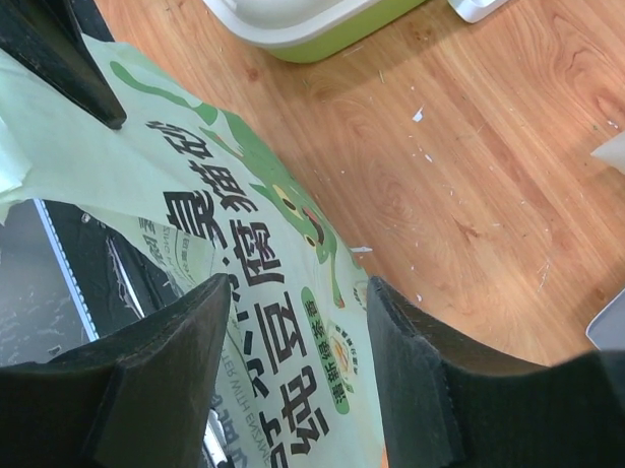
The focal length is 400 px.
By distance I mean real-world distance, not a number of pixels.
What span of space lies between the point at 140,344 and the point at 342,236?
0.289m

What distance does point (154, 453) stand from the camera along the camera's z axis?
79mm

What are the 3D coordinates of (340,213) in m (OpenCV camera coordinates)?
(0.027, -0.019, 0.367)

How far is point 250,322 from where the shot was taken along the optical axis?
5.67 inches

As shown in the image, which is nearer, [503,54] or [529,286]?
[529,286]

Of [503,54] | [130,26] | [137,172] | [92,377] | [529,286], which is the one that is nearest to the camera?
[92,377]

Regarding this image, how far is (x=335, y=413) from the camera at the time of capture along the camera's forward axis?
6.52 inches

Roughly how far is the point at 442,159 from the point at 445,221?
0.186 feet

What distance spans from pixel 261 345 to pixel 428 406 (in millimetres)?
86

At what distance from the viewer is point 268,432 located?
13.7cm

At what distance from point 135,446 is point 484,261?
31.9 cm

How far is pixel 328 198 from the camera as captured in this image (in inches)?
14.62

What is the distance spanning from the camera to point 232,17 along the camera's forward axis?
1.064 feet

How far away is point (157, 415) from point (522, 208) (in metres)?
0.336

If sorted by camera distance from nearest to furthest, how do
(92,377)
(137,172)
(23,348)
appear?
(92,377)
(137,172)
(23,348)

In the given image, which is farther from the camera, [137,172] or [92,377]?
[137,172]

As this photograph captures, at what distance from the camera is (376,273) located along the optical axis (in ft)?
1.156

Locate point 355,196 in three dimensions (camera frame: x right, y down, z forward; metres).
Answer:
(0.040, -0.035, 0.366)

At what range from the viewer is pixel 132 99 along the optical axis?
0.161 m

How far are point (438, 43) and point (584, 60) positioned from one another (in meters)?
0.126

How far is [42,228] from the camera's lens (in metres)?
0.433

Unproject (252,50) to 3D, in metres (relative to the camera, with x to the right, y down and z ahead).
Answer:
(-0.063, -0.193, 0.412)

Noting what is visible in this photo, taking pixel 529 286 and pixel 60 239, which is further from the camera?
pixel 60 239
